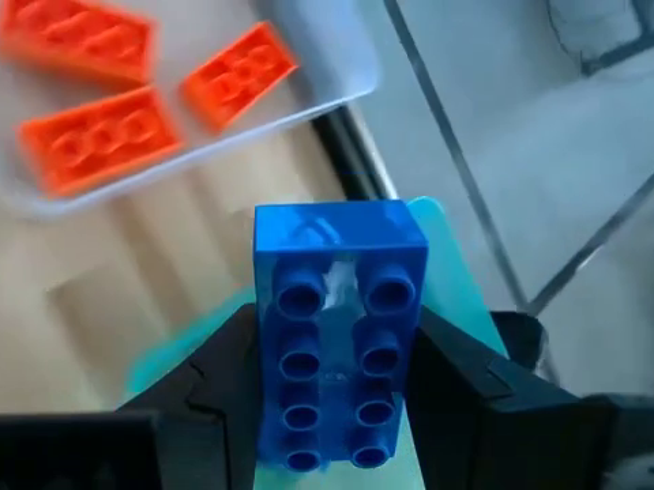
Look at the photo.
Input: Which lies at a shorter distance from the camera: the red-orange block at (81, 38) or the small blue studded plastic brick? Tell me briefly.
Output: The small blue studded plastic brick, it seems.
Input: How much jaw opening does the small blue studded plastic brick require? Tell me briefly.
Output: Maybe 3.0 cm.
